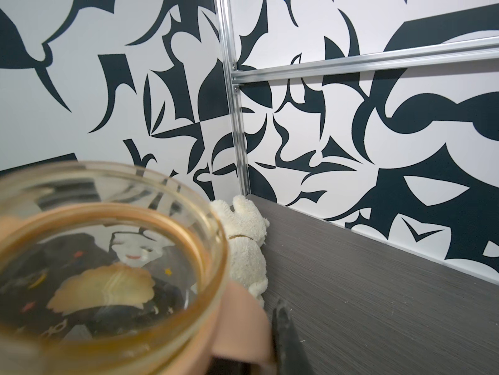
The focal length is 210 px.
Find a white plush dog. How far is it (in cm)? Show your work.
Position in the image: (245, 225)
Edges: (234, 197), (262, 292)
Size in pixels = √((262 − 234)² + (292 − 197)²) = 99 px
Physical size ≈ 24.2 cm
Distance from the camera = focal length × physical size ÷ size in pixels = 210 × 24.2 ÷ 99 = 51.3 cm
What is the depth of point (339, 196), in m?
0.630
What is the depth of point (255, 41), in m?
0.614
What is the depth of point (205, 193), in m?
0.750
